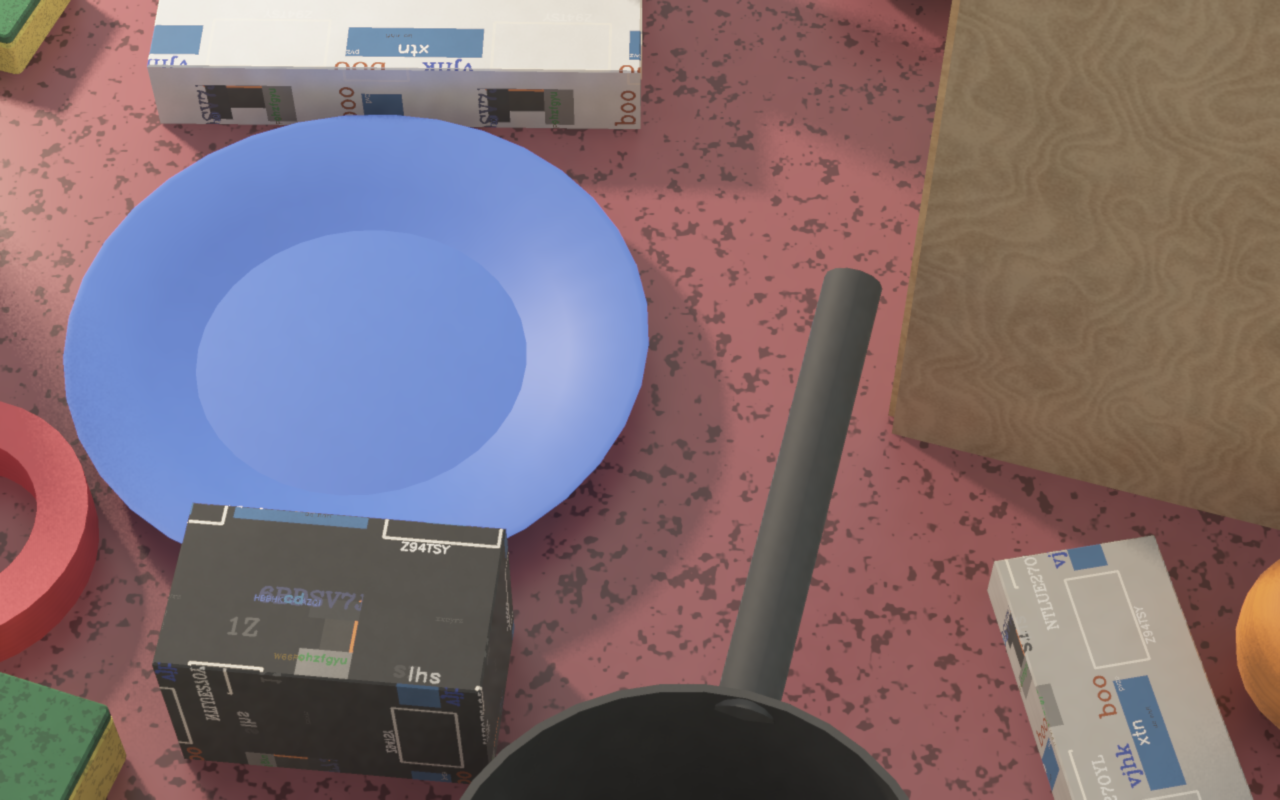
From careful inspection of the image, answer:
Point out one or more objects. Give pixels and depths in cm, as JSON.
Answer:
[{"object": "box", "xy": [399, 61], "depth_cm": 103.0}]

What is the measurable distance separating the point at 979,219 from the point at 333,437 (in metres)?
0.285

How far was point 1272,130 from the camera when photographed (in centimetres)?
76.3

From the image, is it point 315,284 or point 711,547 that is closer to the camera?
point 711,547

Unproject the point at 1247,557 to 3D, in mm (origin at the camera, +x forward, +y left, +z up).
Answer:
(926, -242, -63)

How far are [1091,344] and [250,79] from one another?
39.7 centimetres

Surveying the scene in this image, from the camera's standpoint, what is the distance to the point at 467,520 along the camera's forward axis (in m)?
0.917

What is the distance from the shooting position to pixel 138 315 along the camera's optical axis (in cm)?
97.9

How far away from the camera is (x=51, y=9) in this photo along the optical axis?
108.7cm

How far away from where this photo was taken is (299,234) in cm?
101.5

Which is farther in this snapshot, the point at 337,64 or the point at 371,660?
the point at 337,64

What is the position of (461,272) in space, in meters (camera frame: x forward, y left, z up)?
(1.005, 0.077, 0.055)

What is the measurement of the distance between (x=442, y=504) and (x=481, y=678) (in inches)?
5.22

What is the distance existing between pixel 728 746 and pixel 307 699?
15.0 centimetres

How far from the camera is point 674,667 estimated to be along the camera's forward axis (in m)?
0.897

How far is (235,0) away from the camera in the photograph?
1.052 meters

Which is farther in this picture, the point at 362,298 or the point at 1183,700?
the point at 362,298

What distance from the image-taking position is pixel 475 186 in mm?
1020
